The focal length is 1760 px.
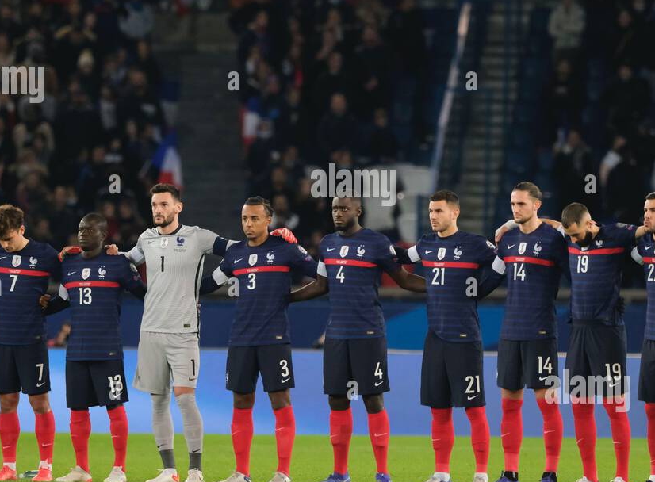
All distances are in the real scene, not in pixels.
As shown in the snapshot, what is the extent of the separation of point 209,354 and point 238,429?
16.6ft

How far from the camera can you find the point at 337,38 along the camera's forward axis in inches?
954

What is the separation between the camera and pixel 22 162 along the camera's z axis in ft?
76.5

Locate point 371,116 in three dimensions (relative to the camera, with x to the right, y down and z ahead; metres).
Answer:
(0.59, -1.65, 23.48)

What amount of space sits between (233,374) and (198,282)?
0.83 m

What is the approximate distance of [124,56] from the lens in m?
24.8

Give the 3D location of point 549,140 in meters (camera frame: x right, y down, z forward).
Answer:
(2.99, -1.35, 23.71)

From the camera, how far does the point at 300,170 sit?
23.2 metres

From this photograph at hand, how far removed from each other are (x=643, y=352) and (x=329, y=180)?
9.65 m

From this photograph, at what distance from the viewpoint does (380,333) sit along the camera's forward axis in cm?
1356

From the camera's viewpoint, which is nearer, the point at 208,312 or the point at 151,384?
the point at 151,384

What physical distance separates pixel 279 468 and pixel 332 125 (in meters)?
10.0

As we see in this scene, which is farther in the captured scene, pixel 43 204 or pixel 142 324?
pixel 43 204

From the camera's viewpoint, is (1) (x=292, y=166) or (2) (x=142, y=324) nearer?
(2) (x=142, y=324)

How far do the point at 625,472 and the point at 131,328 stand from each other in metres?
9.80

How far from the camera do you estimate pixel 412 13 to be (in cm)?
2462

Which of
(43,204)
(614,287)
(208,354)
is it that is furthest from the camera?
(43,204)

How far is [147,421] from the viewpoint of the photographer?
61.7 ft

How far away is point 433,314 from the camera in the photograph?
13481 millimetres

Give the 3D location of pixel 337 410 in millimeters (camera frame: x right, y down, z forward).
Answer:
(76, 1287, 13421)

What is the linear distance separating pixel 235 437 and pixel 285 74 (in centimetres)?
1177

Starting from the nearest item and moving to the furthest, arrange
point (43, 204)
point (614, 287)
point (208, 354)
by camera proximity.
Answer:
point (614, 287) < point (208, 354) < point (43, 204)

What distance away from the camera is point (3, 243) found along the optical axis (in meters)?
14.0
